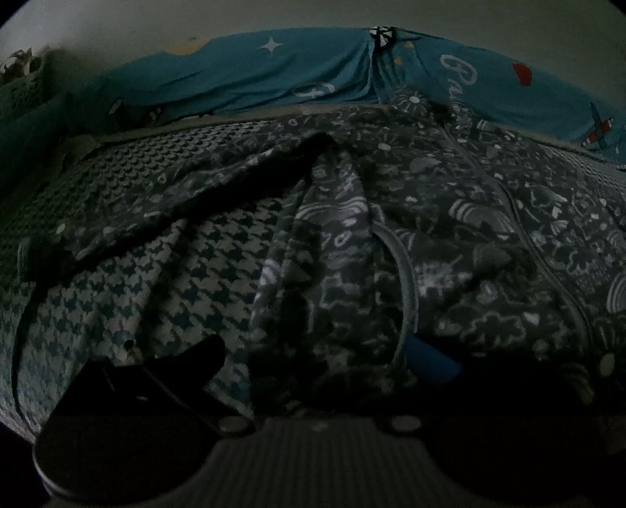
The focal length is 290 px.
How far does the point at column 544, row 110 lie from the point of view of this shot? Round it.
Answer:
about 45cm
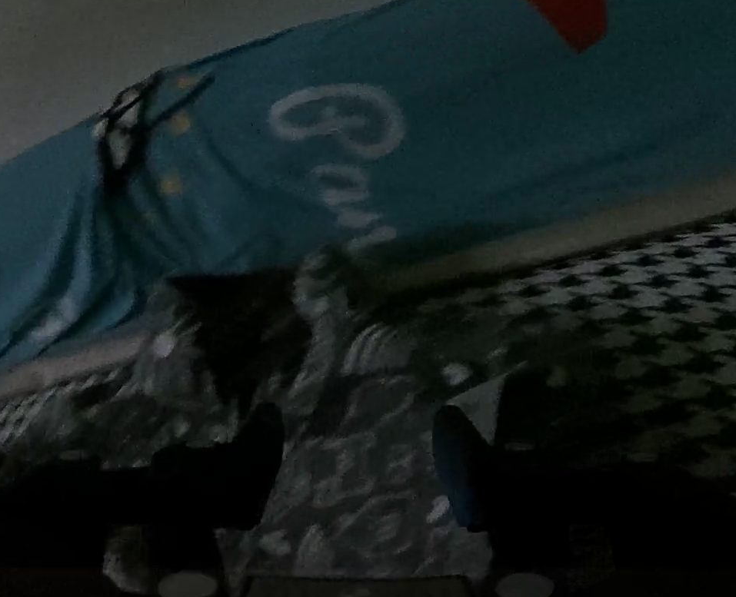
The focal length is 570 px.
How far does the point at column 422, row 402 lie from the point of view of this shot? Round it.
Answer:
about 27cm
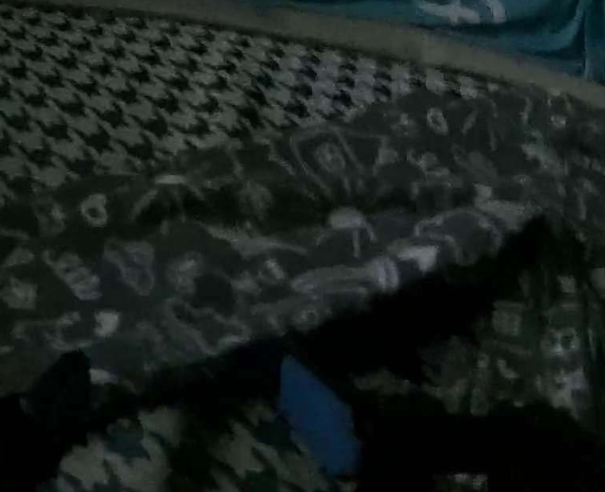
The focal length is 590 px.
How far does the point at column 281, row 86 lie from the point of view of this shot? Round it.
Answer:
about 37cm
